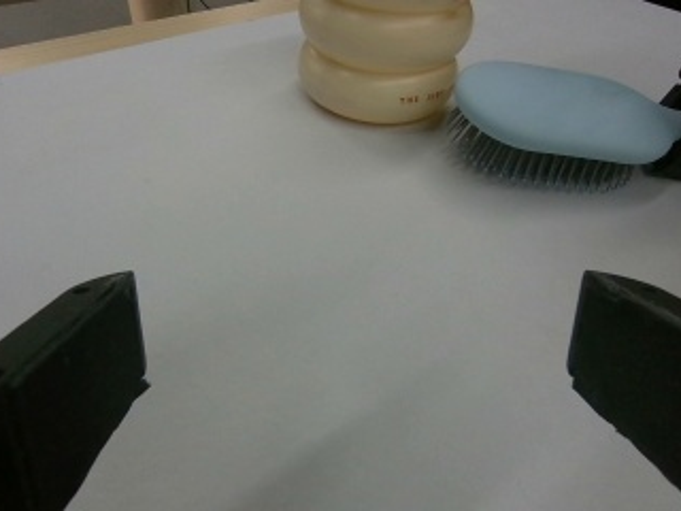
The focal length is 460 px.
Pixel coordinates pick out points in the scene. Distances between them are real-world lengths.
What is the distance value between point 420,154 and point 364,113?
40 mm

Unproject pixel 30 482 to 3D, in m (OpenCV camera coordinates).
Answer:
(-0.041, 0.030, 0.059)

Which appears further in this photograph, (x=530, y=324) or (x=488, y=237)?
(x=488, y=237)

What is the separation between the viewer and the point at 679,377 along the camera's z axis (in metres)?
0.072

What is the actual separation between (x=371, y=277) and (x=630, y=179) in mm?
178

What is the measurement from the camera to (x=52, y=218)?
0.203 metres

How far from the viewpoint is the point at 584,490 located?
145 millimetres

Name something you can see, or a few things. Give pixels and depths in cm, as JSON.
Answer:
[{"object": "bristles", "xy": [535, 167], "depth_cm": 26.6}]

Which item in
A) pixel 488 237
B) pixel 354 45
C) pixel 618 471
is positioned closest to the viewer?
pixel 618 471

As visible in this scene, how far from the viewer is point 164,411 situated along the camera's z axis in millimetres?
147

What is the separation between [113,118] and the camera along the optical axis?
0.869 feet

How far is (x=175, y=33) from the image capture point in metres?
0.390

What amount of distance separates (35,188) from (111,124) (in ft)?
0.210

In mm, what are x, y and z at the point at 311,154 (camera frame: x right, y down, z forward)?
(-16, -57, 257)

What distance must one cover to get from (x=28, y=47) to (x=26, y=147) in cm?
19.0

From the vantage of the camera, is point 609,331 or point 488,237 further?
point 488,237

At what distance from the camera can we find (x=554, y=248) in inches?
8.74

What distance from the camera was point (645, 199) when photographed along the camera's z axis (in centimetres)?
25.8
